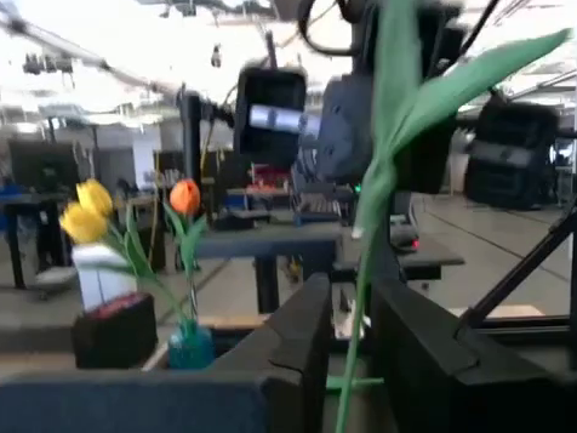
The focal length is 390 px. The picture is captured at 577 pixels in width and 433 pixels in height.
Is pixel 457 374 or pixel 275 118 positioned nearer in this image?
pixel 457 374

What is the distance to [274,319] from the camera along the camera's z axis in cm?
7.5

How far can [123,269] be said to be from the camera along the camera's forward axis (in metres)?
0.498

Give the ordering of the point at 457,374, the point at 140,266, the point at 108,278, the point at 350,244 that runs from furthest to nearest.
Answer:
the point at 108,278 → the point at 350,244 → the point at 140,266 → the point at 457,374

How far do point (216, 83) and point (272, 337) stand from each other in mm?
5179

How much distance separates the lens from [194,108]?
1104 millimetres

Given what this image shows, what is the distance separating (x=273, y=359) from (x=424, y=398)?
28mm

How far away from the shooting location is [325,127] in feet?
0.756

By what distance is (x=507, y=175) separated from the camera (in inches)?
8.86

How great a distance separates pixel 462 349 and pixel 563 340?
2.510 ft

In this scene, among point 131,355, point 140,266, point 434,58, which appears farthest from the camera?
point 131,355

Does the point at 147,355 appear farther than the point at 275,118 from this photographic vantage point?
Yes

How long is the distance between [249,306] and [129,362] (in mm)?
1143

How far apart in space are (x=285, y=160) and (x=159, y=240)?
448.6cm

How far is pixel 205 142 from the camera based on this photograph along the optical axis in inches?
45.73

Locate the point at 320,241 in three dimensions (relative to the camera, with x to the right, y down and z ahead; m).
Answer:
(0.087, 0.068, 1.042)

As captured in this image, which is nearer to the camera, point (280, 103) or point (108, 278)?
point (280, 103)

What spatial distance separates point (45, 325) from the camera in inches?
120.34

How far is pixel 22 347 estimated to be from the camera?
2732 millimetres

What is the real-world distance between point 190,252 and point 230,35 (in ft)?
15.642

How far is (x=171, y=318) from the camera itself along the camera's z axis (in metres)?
3.165

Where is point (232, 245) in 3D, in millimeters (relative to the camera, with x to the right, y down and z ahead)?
(-148, 78, 1062)

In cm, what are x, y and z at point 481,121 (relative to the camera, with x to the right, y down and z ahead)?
(11.5, -5.6, 22.5)
